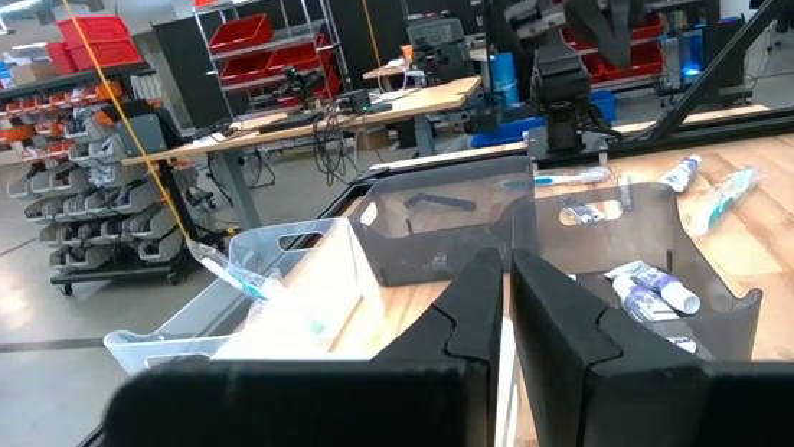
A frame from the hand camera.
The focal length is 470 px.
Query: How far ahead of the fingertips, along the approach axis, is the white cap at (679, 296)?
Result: 0.192 meters
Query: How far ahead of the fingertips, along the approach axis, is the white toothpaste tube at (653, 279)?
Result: 0.220 meters
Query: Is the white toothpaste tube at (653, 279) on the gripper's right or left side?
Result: Right
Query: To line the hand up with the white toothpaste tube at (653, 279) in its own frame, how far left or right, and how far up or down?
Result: Right: 0.136 meters and down: 0.131 meters
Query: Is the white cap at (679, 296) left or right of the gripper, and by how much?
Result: Right: 0.144 meters
